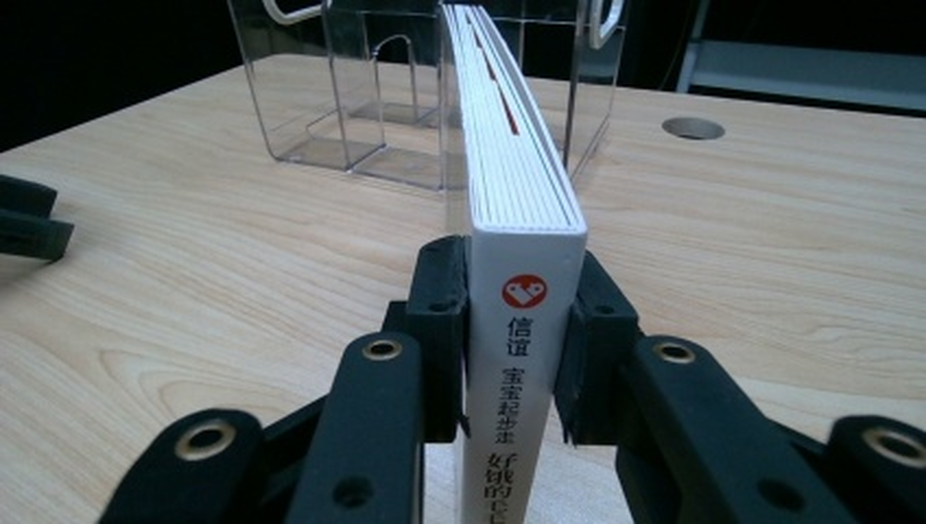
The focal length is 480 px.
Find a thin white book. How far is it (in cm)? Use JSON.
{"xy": [507, 164], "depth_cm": 8.4}
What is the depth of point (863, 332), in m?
0.21
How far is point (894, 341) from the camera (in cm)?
21.0
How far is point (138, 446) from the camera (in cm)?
18.5
